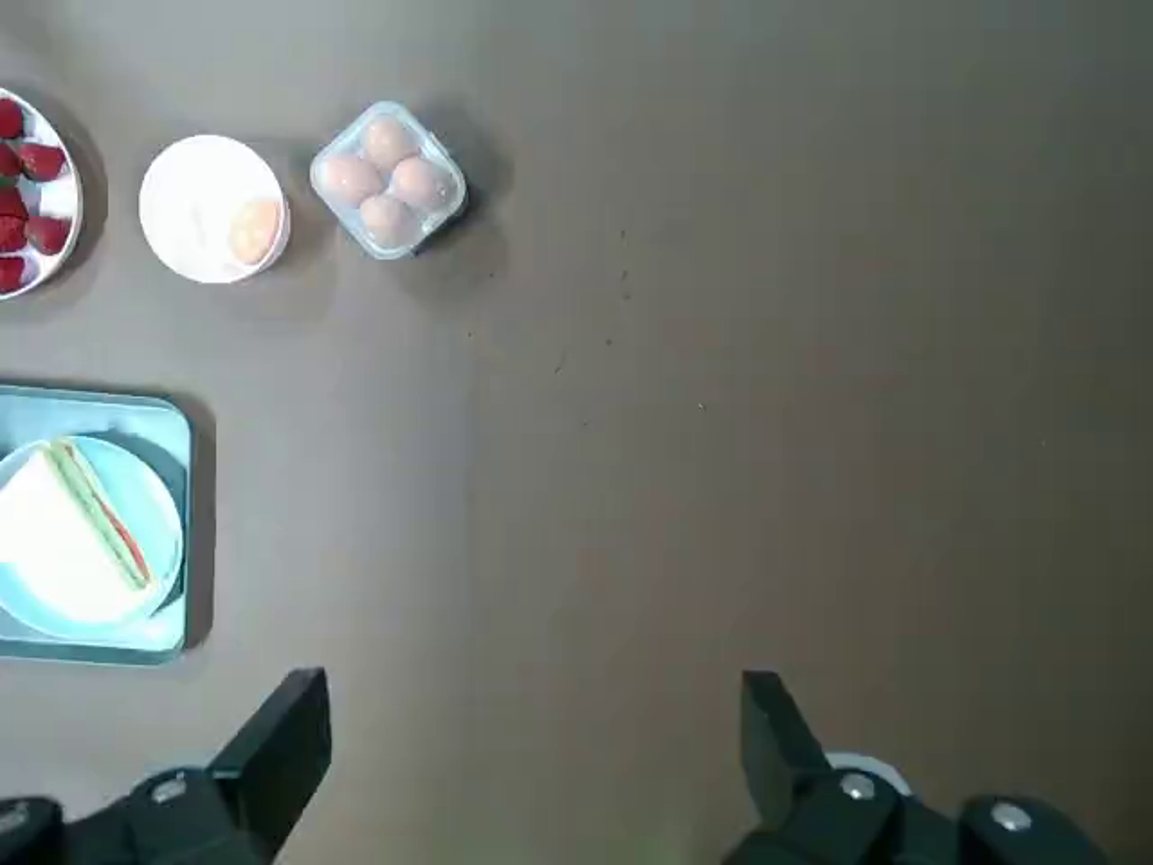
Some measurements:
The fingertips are 0.48 m off the work surface.
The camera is 0.63 m above the work surface.
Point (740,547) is 0.00 m above the work surface.
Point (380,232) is 0.05 m above the work surface.
